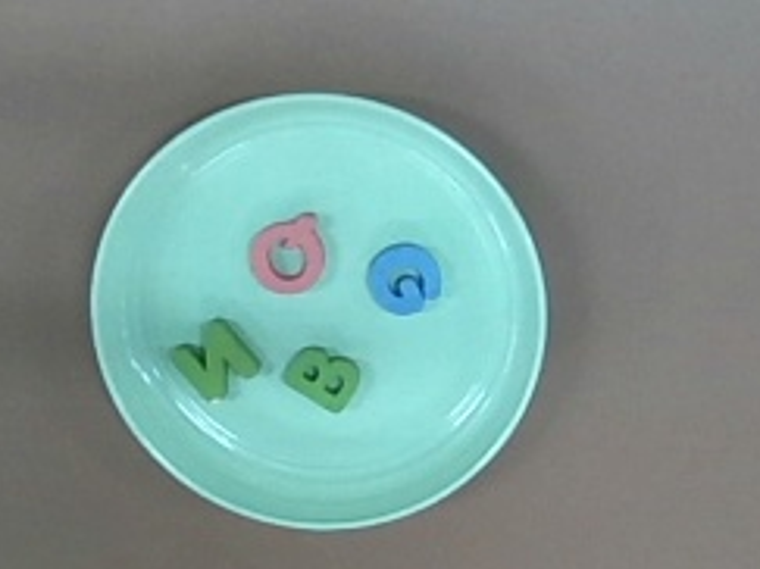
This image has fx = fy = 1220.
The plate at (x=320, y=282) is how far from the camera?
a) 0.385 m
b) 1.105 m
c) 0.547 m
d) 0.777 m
c
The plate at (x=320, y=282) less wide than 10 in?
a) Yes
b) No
a
